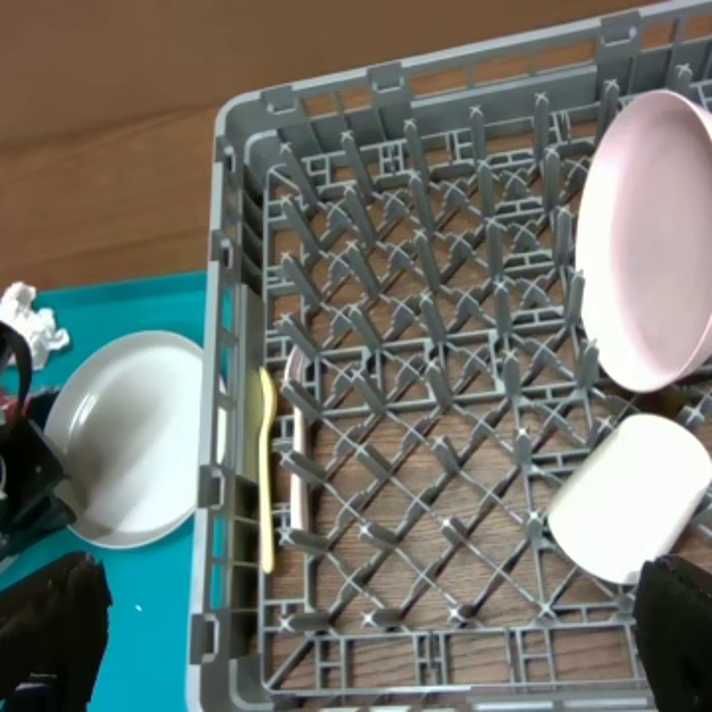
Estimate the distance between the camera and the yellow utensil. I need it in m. 0.52 m, roughly.
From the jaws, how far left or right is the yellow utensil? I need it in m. From here, 0.08 m left.
